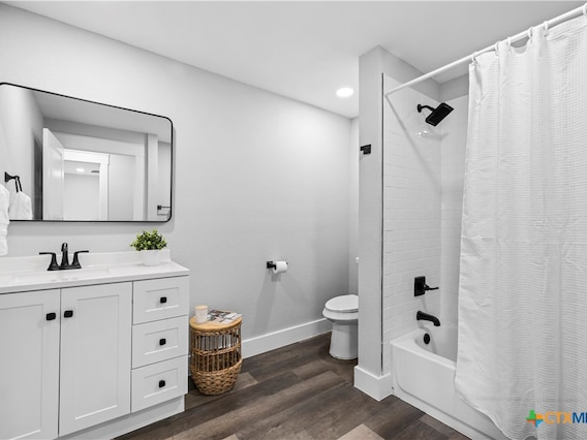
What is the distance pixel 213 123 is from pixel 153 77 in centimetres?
53

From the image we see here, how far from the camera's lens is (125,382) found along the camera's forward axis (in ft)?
5.31

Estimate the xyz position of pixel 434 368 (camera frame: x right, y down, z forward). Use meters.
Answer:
(0.87, 0.92, 1.86)

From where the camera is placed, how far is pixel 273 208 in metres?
2.83

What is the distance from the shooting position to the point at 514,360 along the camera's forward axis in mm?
1428

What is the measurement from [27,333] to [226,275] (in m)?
1.35

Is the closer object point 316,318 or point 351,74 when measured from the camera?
point 351,74

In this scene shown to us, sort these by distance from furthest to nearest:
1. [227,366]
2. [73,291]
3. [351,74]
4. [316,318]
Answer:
[316,318], [351,74], [227,366], [73,291]

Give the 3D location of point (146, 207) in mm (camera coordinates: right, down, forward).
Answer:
(-1070, -94, 2099)

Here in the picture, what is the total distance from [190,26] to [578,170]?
7.26ft

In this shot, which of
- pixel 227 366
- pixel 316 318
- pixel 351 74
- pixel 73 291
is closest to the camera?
pixel 73 291

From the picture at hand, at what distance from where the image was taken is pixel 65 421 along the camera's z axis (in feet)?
4.76

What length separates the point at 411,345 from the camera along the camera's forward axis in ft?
6.84

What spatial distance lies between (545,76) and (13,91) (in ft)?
9.06

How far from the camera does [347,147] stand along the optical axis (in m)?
3.50

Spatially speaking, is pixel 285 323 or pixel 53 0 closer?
pixel 53 0

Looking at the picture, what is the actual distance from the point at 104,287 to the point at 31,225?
67cm

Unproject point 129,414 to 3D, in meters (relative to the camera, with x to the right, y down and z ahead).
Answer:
(-0.95, 1.13, 1.68)

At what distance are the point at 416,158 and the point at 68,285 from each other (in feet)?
8.11

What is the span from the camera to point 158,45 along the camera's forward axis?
207 centimetres

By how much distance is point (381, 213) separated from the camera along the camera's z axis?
6.93 feet

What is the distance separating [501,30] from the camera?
202cm

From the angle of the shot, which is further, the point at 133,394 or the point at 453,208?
the point at 453,208
